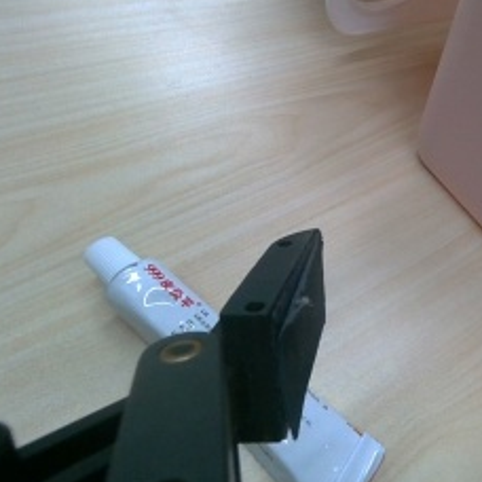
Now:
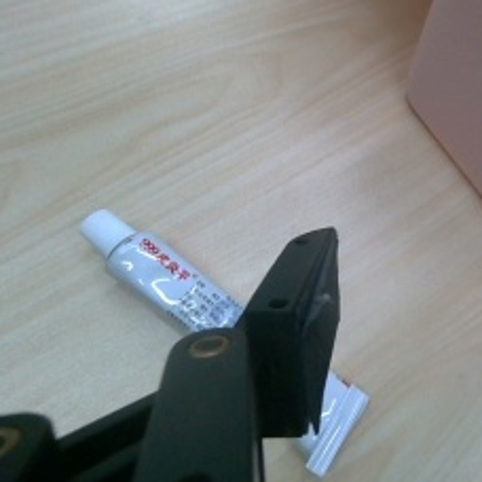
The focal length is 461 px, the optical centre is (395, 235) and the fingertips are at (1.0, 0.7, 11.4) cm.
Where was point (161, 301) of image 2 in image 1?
[159, 324]
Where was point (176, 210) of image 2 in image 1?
[187, 246]
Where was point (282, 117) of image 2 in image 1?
[296, 168]
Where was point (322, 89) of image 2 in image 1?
[336, 146]
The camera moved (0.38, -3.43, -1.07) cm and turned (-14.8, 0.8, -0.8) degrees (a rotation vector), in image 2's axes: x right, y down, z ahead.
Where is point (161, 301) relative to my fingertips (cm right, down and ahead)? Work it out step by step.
Same point in image 1: (159, 324)
Lens distortion: small
With the camera's turn undone = (159, 324) rotated by (14.8, -0.8, 0.8) degrees = (154, 201)
Shift in y = 201 - 301 = -100 px
Pixels from centre = 201 - 235 = -34 px
Depth = (focal length * move down - pixels from centre * move ahead) / shift = (461 * (-3.43) - (-34) * (-1.07)) / (-100) = (-1581.23 - 36.38) / (-100) = -1617.61 / (-100) = 16.2 cm
Right of the camera = (x - centre x) * depth / focal length = (161 - 395) * 16.2 / 461 = -8.2 cm
Down from the camera = (y - centre y) * depth / focal length = (301 - 235) * 16.2 / 461 = 2.3 cm
Offset = (right, down, depth) - fingertips = (-8.2, 2.3, 16.2) - (1.0, 0.7, 11.4) = (-9.2, 1.6, 4.8) cm
Between the fingers? no
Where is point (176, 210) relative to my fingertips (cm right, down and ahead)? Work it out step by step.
Same point in image 1: (187, 246)
Lens distortion: small
With the camera's turn undone = (187, 246) rotated by (14.8, -0.8, 0.8) degrees = (174, 121)
Shift in y = 121 - 210 = -89 px
Pixels from centre = 121 - 235 = -114 px
Depth = (focal length * move down - pixels from centre * move ahead) / shift = (461 * (-3.43) - (-114) * (-1.07)) / (-89) = (-1581.23 - 121.98) / (-89) = -1703.21 / (-89) = 19.1 cm
Right of the camera = (x - centre x) * depth / focal length = (176 - 395) * 19.1 / 461 = -9.1 cm
Down from the camera = (y - centre y) * depth / focal length = (210 - 235) * 19.1 / 461 = -1.0 cm
Offset = (right, down, depth) - fingertips = (-9.1, -1.0, 19.1) - (1.0, 0.7, 11.4) = (-10.1, -1.7, 7.7) cm
Between the fingers? no
